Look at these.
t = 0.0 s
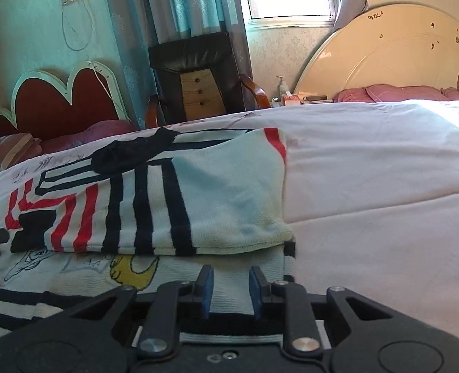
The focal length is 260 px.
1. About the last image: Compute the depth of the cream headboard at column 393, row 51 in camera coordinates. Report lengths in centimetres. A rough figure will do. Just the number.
127
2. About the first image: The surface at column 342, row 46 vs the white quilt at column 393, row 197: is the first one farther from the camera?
Yes
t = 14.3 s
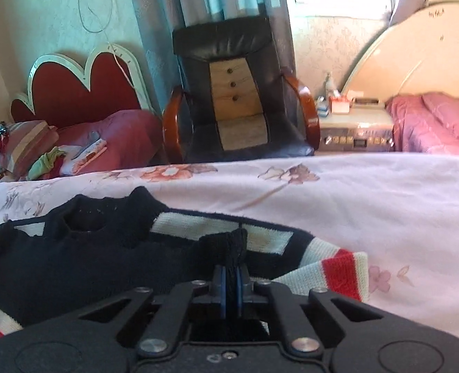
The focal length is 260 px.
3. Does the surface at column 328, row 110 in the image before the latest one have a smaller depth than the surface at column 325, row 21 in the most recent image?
Yes
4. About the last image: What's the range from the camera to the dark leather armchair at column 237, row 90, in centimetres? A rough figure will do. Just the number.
111
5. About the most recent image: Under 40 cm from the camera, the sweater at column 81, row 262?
Yes
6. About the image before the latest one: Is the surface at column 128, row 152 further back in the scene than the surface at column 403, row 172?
Yes
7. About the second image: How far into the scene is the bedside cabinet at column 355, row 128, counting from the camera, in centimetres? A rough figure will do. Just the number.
110
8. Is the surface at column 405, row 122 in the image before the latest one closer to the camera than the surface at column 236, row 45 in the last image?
Yes
